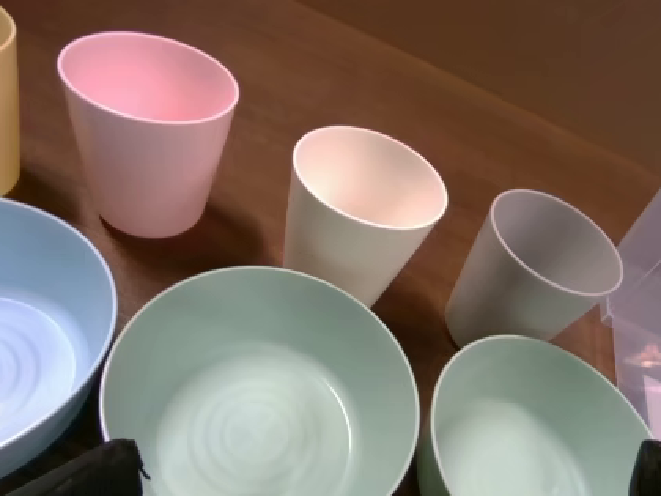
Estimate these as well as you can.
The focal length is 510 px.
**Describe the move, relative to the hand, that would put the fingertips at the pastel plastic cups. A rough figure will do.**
Left: 10 centimetres, up: 4 centimetres, forward: 15 centimetres

